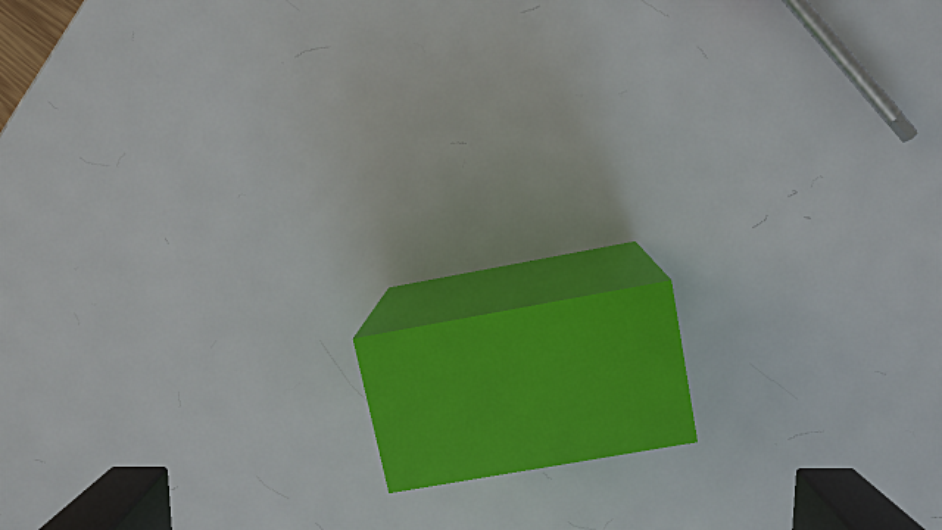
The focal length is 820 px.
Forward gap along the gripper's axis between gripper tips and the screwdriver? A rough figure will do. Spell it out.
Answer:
one hundred seventy-nine millimetres
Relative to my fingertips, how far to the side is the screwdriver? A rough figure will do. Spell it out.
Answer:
one hundred thirty-five millimetres right
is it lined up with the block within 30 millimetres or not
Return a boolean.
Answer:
true
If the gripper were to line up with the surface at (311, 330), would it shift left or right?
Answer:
left
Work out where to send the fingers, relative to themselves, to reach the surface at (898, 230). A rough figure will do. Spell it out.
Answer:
one hundred sixty-five millimetres right, twenty-two millimetres up, one hundred ninety-four millimetres forward
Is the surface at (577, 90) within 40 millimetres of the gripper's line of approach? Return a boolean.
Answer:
false
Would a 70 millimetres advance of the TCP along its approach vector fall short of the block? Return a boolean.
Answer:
true
